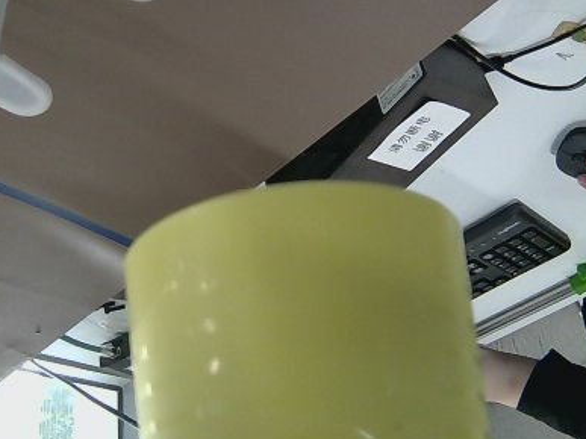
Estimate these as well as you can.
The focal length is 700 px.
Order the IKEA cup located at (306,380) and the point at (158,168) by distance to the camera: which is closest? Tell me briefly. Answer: The closer one is the IKEA cup located at (306,380).
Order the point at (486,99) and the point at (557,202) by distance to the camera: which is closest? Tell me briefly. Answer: The closer one is the point at (486,99).
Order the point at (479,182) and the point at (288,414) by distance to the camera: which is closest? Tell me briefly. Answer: The closer one is the point at (288,414).
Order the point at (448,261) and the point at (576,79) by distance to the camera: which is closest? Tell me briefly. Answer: The closer one is the point at (448,261).
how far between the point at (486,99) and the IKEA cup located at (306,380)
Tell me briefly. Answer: They're about 0.509 metres apart.
